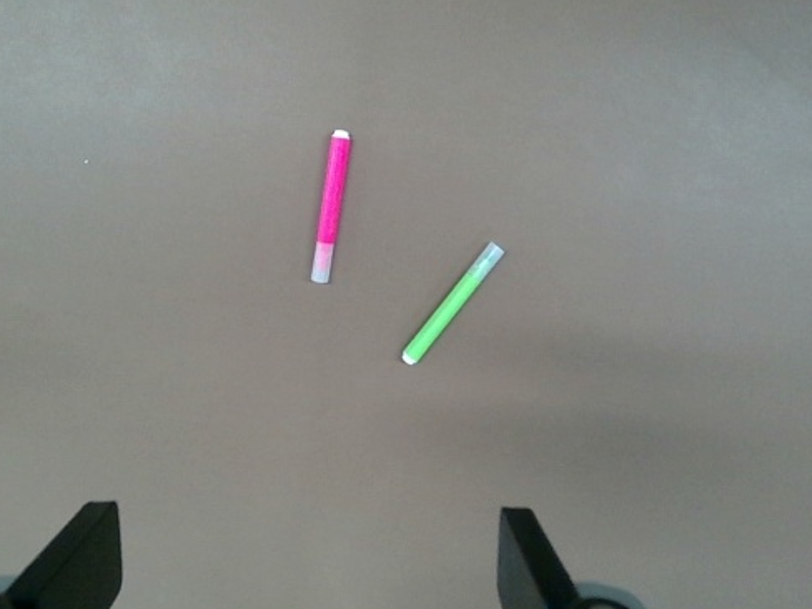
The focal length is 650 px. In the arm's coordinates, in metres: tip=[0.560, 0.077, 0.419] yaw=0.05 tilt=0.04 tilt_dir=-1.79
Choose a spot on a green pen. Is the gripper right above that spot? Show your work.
Green pen: at (475, 277)
Spot straight below the gripper: (347, 282)
Error right in the picture ~ 0.113 m
Error up in the picture ~ 0.005 m
Picture right, in the arm's axes = (cos(yaw), sin(yaw)) = (cos(0.05), sin(0.05)) = (0.999, 0.050)
Picture up, in the arm's axes = (-sin(yaw), cos(yaw)) = (-0.050, 0.999)
Move = error right * picture right + error up * picture up = 0.113 * (0.999, 0.050) + 0.005 * (-0.050, 0.999) = (0.113, 0.011) m
Target = tip + move = (0.560, 0.077) + (0.113, 0.011) = (0.673, 0.088) m
Length of the move = sqrt(0.113**2 + 0.011**2) = 0.114 m
Lined up (within 0.02 m)? 0.114 >= 0.02, so no
